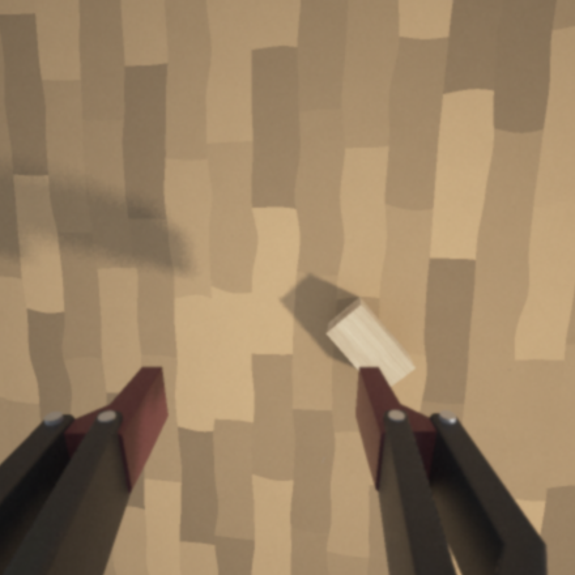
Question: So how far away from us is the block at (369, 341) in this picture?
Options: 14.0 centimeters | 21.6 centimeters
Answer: 21.6 centimeters

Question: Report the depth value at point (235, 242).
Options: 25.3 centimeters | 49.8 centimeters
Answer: 25.3 centimeters

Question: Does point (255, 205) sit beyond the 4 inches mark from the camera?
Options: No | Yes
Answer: Yes

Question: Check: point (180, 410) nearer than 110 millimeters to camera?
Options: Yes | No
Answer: No

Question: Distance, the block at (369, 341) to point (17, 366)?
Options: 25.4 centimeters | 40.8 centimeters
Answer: 25.4 centimeters

